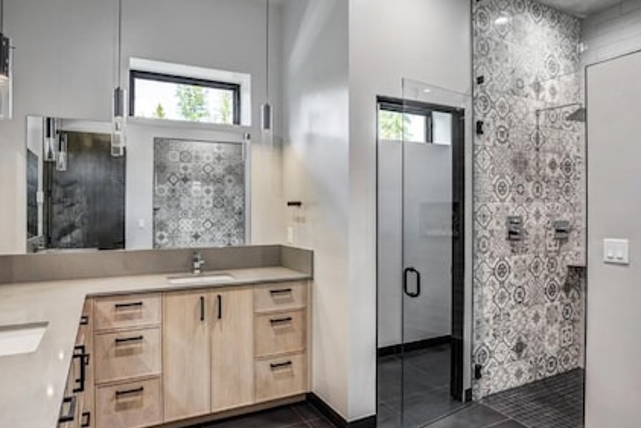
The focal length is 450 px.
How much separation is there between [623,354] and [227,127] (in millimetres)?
3065

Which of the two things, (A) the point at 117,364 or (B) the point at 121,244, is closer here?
(A) the point at 117,364

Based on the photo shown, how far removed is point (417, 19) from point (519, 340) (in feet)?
8.34

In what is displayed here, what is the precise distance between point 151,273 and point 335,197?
4.99ft

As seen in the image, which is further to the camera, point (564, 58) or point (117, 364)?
point (564, 58)

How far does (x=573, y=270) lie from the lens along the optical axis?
3723 mm

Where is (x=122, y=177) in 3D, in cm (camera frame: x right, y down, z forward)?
(-142, -26, 333)

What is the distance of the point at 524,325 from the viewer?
3468 millimetres

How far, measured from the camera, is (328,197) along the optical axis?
310 centimetres

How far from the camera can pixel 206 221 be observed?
3.59 meters

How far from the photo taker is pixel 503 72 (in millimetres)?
3433

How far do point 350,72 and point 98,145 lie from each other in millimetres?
1860

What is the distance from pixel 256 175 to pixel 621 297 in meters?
2.70

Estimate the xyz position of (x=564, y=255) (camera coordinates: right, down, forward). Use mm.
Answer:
(2060, 350, 3665)

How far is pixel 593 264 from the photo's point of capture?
2.47 metres

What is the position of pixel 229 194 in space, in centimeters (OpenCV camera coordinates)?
(-73, -15, 365)

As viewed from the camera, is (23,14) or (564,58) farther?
(564,58)

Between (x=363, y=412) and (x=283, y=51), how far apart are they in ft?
9.49

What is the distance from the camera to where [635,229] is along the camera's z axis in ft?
7.43

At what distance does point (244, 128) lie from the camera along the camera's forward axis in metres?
3.69

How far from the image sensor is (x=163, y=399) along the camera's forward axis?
9.43ft
